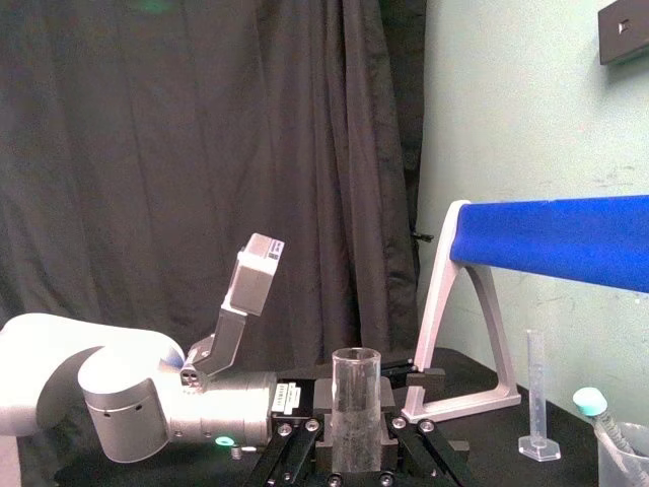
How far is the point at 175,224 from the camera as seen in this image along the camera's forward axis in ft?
3.740

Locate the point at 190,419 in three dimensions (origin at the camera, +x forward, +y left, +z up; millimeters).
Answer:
(302, 105, -129)

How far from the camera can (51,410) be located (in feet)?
1.048

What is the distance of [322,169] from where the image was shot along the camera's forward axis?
1.012 meters

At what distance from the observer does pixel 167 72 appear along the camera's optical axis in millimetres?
1113

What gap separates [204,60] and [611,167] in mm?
1016

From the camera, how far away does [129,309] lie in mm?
1159

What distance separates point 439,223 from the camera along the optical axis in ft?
3.982

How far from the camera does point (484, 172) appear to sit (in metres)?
1.003

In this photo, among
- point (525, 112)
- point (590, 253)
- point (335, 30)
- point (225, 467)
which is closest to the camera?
point (590, 253)

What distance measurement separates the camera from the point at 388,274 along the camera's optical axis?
872 millimetres

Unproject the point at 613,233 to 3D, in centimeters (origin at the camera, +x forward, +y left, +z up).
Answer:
(29.7, -21.4, 1.2)

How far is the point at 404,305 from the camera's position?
888mm

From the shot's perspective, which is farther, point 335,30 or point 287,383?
point 335,30

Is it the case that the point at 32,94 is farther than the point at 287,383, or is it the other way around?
the point at 32,94

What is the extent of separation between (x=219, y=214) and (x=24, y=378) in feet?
2.816

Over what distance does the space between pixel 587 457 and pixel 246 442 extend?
359mm

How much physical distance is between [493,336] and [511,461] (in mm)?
156

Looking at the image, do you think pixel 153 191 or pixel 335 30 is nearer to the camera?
pixel 335 30

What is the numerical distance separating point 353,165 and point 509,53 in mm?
432

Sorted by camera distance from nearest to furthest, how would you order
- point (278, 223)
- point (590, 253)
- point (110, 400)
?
1. point (110, 400)
2. point (590, 253)
3. point (278, 223)

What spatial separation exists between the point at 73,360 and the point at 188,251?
0.840 metres

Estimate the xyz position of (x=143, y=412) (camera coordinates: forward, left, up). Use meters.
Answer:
(0.295, 0.138, -0.121)
